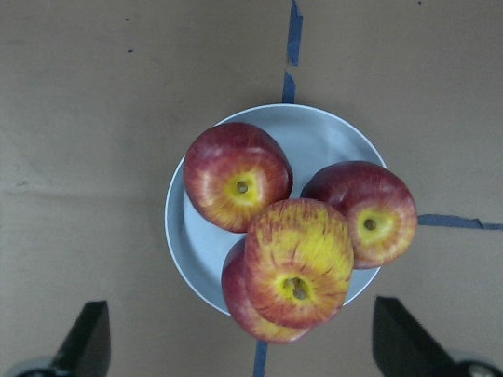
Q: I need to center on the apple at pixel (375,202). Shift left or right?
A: Confirmed: right.
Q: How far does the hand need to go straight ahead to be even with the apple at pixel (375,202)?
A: Something like 0.125 m.
